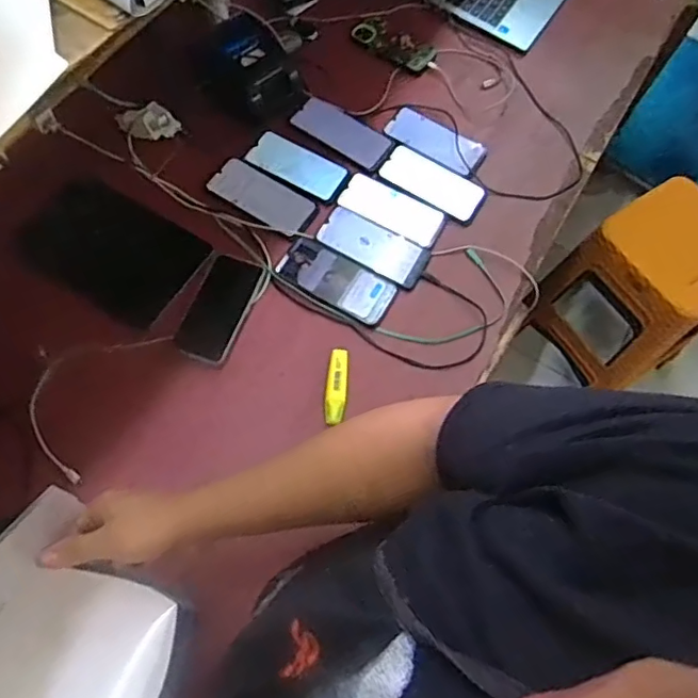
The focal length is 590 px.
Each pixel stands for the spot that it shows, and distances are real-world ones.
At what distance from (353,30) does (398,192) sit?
359 mm

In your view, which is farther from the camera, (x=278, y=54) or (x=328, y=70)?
(x=328, y=70)

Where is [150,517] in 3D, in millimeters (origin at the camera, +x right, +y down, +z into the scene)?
(-163, 138, 487)

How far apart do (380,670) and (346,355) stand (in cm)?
55.1

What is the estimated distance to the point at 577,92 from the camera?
1.044 m

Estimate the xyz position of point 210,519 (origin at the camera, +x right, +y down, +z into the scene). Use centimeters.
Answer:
(-11.1, 13.6, 47.6)

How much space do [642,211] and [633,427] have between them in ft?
3.652

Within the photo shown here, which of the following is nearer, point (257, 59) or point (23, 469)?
point (23, 469)

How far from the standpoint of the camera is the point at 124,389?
0.778 m

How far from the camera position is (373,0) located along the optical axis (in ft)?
3.703

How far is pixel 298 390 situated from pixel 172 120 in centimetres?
48.4

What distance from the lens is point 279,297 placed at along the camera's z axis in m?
0.843

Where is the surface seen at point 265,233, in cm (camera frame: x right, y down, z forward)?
(-12.6, -17.4, 89.3)

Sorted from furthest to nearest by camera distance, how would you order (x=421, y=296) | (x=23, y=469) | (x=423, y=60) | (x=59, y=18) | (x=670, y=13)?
(x=670, y=13), (x=423, y=60), (x=421, y=296), (x=23, y=469), (x=59, y=18)

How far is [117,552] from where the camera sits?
0.472 metres

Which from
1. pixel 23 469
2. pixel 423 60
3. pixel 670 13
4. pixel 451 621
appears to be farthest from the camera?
pixel 670 13

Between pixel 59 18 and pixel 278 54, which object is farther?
pixel 278 54

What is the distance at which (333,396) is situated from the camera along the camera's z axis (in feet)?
2.563

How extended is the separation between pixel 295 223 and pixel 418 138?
269 millimetres

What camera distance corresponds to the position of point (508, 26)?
3.614ft

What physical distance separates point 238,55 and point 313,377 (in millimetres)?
536

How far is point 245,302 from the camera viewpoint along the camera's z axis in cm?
83.1

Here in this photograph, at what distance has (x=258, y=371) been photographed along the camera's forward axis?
2.604ft
